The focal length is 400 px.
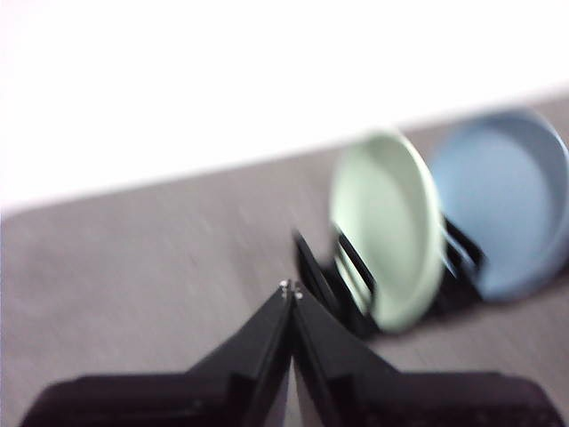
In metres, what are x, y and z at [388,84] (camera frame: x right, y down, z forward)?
(0.200, -0.269, 0.836)

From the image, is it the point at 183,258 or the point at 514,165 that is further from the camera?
the point at 183,258

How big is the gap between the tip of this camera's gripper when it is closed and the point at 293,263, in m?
0.39

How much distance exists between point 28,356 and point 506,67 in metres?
1.01

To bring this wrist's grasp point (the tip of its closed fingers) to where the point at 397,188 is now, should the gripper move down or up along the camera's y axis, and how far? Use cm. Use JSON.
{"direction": "up", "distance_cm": 5.4}

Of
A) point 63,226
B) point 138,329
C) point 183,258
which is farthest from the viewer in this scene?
point 63,226

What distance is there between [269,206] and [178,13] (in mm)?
348

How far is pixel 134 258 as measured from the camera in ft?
1.81

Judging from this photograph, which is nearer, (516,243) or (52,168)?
(516,243)

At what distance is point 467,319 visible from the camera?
16.84 inches

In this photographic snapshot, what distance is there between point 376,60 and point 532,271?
1.812 ft

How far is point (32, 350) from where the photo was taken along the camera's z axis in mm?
439

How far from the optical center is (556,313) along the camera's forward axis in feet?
1.37

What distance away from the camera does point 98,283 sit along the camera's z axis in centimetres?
51.8

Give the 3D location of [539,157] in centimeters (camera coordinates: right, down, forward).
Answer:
(24.7, -5.6, 40.5)

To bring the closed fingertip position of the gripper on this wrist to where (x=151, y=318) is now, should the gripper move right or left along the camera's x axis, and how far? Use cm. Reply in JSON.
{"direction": "left", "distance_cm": 15.9}

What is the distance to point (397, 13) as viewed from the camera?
763 millimetres

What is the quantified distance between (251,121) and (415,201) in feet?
1.56

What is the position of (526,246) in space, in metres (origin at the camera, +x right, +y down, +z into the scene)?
(0.230, 0.032, 0.396)

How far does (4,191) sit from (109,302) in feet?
1.22

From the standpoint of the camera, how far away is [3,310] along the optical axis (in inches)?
19.27

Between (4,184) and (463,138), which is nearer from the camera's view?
(463,138)

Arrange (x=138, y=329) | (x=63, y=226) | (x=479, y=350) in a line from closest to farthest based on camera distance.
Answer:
(x=479, y=350)
(x=138, y=329)
(x=63, y=226)

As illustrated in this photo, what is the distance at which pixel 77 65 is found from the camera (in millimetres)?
649

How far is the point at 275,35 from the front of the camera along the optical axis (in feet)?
2.35

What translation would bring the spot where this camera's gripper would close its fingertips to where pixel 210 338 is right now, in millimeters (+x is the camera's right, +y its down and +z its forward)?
(-87, 107, 301)

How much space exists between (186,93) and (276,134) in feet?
0.63
